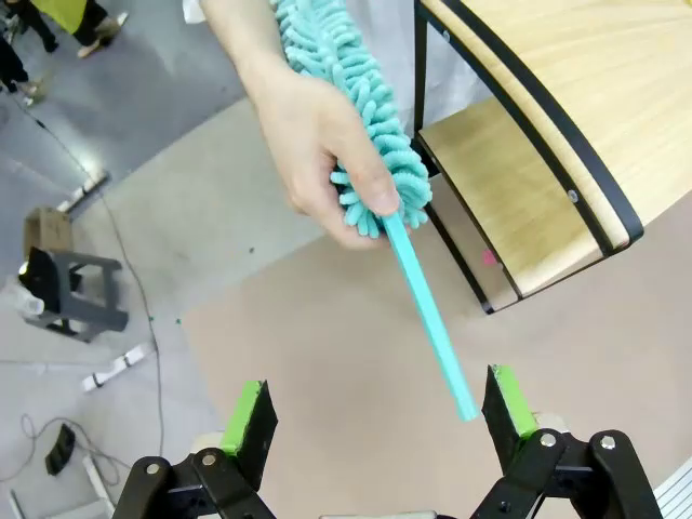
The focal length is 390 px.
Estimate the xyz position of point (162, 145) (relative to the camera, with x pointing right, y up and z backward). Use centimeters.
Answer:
(-91.2, 59.0, -170.5)

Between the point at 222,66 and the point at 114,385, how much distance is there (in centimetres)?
162.2

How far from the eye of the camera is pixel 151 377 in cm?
147.6

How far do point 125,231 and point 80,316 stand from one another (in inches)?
19.88

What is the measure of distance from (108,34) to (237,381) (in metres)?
2.736

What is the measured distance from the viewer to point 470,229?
1.727ft

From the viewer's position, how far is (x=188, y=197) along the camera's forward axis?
5.388 ft

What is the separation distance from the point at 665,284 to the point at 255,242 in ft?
4.569

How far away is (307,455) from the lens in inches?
19.30

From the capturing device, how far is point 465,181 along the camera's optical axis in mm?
373

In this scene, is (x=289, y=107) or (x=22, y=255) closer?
(x=289, y=107)

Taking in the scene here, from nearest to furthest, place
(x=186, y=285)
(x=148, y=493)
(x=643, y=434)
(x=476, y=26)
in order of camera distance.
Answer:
(x=148, y=493), (x=476, y=26), (x=643, y=434), (x=186, y=285)

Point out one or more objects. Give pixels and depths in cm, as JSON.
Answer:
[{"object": "duster", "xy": [314, 32], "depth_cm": 26.0}]

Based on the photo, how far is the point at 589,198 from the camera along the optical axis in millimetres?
176

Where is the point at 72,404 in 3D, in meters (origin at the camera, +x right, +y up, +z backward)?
(-1.361, -0.680, -1.504)

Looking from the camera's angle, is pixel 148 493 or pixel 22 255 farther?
pixel 22 255

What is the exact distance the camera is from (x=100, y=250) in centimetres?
166.6

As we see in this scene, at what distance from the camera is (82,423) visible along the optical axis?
1.475 m
